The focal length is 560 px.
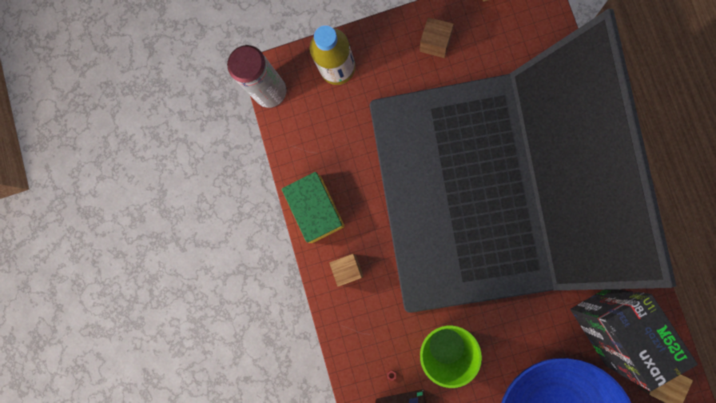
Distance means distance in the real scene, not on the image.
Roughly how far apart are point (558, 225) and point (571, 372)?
20.5 cm

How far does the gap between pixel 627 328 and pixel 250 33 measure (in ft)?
4.358

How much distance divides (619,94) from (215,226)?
1.188m

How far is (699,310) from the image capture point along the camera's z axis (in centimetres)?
117.5

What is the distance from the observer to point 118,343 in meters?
1.577

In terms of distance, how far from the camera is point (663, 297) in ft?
2.610

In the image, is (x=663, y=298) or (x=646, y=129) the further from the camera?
(x=646, y=129)

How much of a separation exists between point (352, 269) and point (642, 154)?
1.321 feet

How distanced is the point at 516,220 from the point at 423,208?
137 mm

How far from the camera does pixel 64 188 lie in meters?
1.642

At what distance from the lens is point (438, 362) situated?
80.7 cm

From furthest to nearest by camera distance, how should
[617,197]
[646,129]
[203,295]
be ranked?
[203,295] → [646,129] → [617,197]

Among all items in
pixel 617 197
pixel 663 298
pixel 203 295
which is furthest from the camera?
pixel 203 295

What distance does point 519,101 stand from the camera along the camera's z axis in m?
0.824

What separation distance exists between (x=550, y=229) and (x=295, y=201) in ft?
1.211

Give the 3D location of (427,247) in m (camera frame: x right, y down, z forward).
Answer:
(0.102, 0.068, 0.825)

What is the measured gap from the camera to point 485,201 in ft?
2.697

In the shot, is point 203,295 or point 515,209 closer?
point 515,209

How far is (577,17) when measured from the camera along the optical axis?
5.048 feet

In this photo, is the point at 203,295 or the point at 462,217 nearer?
the point at 462,217

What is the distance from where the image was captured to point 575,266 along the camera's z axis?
29.62 inches

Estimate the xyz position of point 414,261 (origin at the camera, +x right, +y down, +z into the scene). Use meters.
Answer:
(0.083, 0.088, 0.825)

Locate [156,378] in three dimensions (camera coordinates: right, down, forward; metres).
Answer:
(-0.562, 0.493, 1.556)
